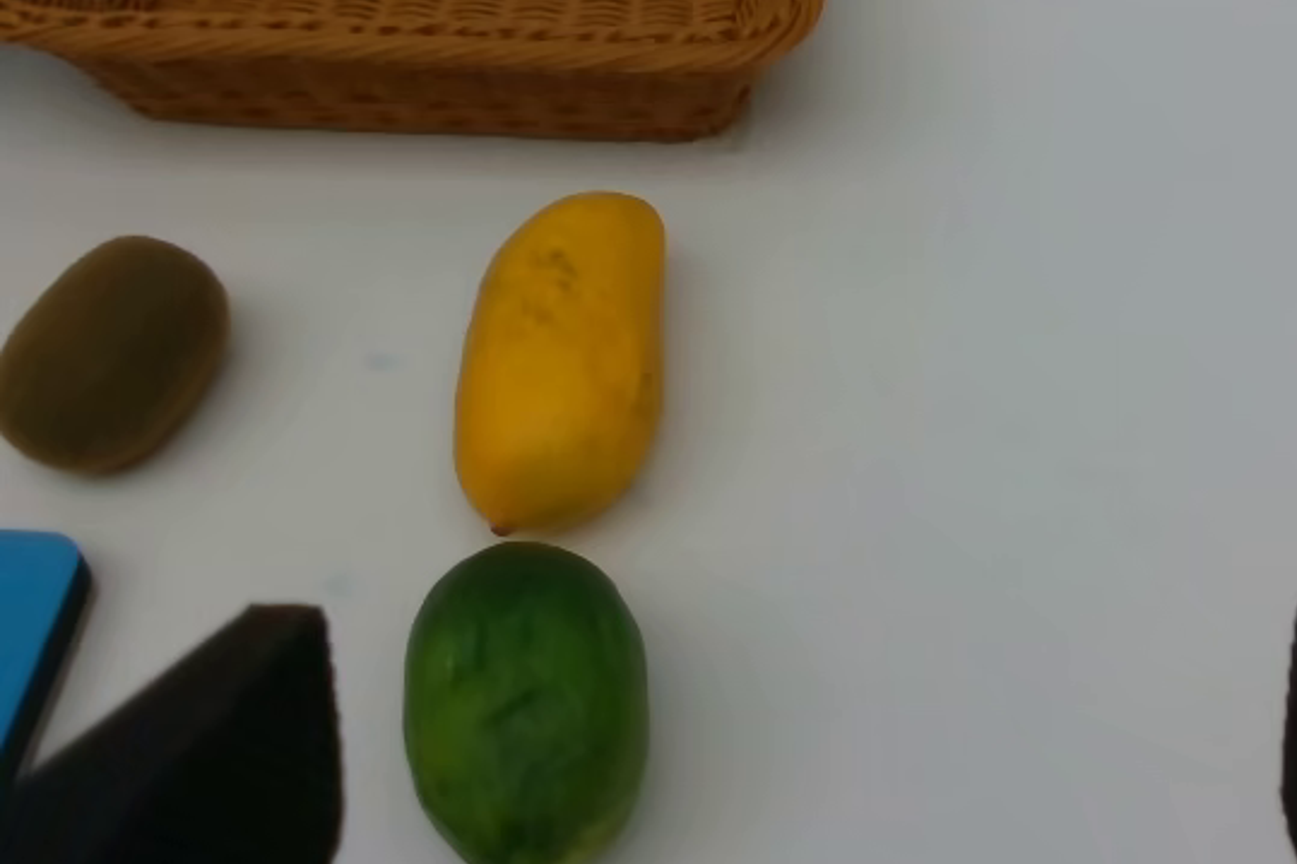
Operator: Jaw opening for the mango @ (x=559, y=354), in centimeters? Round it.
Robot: 6 cm.
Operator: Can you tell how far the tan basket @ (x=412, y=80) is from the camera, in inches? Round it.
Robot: 19 in.
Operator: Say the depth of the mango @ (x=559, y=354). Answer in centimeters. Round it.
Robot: 41 cm.
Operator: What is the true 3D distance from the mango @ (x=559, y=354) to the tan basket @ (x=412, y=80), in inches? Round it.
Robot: 5 in.
